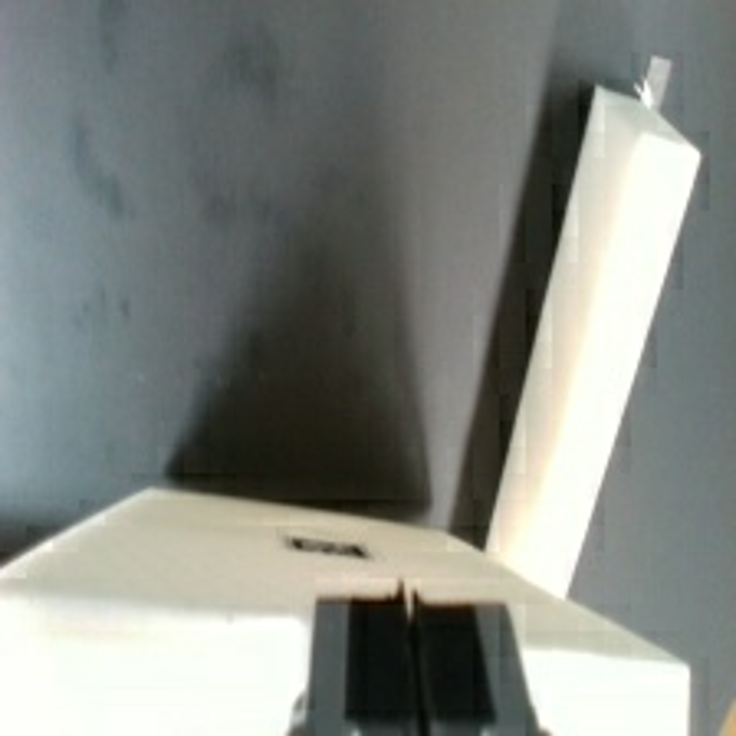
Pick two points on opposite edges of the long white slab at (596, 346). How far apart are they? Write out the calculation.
Physical size ≈ 3.5 cm
Edge pixels: (539, 332), (638, 356)
Apparent size = sqrt((638 - 539)^2 + (356 - 332)^2) = 102 px
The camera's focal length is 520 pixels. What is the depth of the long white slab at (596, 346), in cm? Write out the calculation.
Distance = focal length * physical size / apparent size = 520 * 3.5 / 102 = 17.8 cm
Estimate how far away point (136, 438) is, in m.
0.199
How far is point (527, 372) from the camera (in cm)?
21.2
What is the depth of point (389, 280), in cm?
19.3
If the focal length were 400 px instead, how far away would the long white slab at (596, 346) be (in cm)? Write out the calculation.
Distance = focal length * physical size / apparent size = 400 * 3.5 / 102 = 13.7 cm
